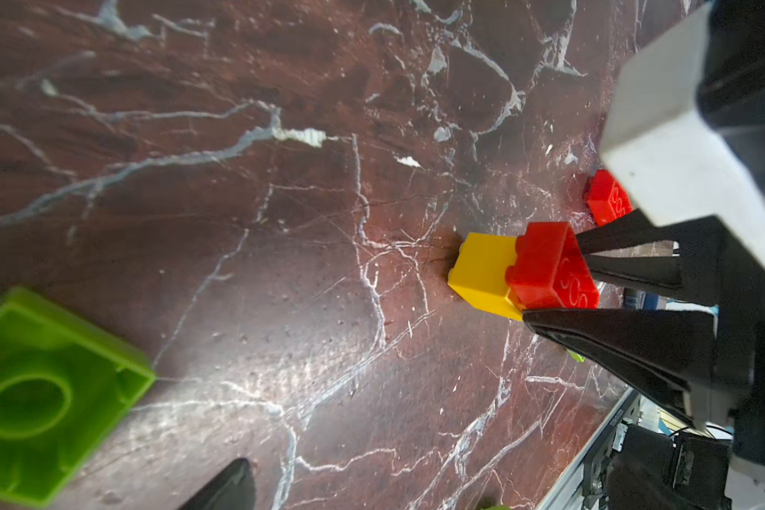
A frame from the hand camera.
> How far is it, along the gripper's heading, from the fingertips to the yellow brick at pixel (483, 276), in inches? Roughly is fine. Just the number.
4
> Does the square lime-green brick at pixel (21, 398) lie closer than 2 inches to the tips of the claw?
no
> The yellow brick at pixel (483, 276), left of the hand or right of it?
right
